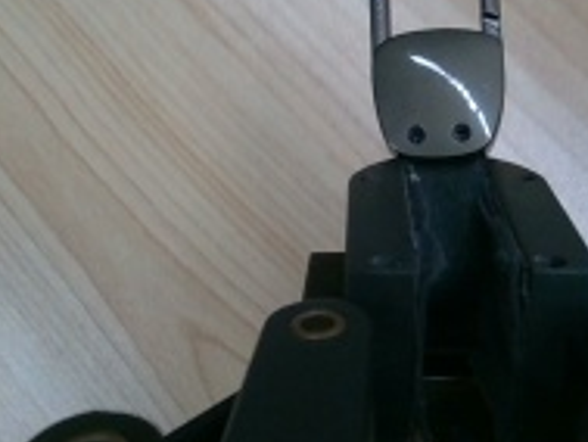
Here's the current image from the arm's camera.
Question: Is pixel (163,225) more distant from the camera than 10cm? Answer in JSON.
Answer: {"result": true}

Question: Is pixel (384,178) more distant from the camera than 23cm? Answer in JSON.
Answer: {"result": false}

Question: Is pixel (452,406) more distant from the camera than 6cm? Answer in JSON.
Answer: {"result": true}

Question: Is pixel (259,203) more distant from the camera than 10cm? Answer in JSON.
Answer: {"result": true}

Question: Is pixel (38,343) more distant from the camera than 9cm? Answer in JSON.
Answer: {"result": true}

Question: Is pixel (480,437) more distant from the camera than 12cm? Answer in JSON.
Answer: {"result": false}

